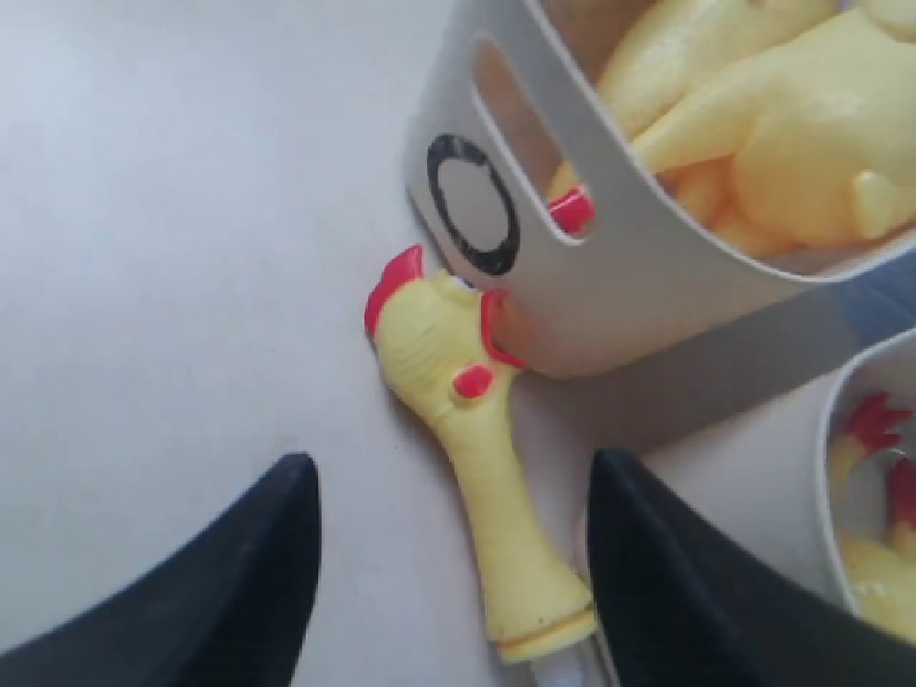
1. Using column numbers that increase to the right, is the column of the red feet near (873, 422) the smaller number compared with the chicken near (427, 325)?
No
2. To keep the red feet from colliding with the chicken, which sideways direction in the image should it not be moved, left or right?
Left
